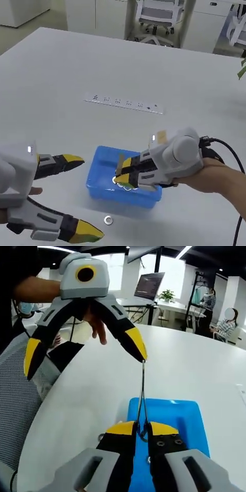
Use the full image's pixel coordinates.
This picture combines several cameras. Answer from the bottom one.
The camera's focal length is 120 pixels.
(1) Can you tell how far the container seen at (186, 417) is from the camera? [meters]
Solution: 0.185 meters
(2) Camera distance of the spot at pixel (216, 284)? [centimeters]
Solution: 219.9 centimeters
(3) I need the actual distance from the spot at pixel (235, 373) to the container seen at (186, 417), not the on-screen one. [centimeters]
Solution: 37.4 centimeters
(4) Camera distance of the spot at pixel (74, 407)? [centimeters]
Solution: 22.7 centimeters
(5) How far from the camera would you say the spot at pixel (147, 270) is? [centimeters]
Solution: 274.5 centimeters
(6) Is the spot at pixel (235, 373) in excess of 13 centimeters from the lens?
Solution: yes
